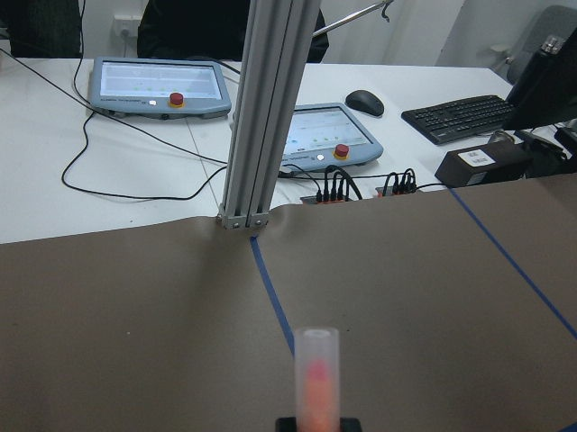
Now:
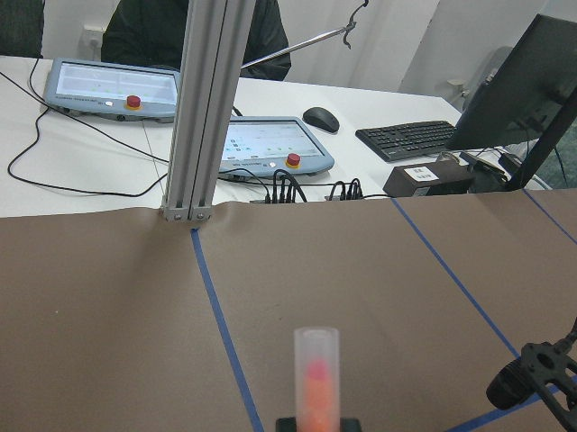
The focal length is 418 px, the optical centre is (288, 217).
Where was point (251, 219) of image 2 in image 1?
[308, 222]
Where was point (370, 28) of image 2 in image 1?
out of view
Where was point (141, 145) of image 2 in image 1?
[188, 144]
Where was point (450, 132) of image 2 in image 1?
[501, 107]
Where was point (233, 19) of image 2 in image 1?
[294, 23]
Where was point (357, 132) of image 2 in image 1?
[403, 114]
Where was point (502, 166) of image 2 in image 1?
[560, 141]
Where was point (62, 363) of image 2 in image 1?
[140, 386]
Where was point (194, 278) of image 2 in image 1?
[258, 290]
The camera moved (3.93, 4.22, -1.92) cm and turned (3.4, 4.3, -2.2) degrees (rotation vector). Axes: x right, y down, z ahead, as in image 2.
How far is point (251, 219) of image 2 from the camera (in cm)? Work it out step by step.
Same point in image 1: (308, 222)
Lens distortion: small
Corrected for the turn = (308, 222) rotated by (-3.4, -4.3, 2.2) degrees = (276, 247)
Parallax in y = 247 − 219 = 28 px
Pixels from centre = 247 − 217 = 30 px
Depth = (focal length × move down − pixels from centre × move ahead) / parallax = (418 × 4.22 − 30 × (-1.92)) / 28 = (1763.96 − (-57.6)) / 28 = 1821.56 / 28 = 65.1 cm
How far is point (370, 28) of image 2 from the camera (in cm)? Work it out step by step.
Same point in image 1: out of view, so can't triangulate
Depth ≈ 242.3 cm
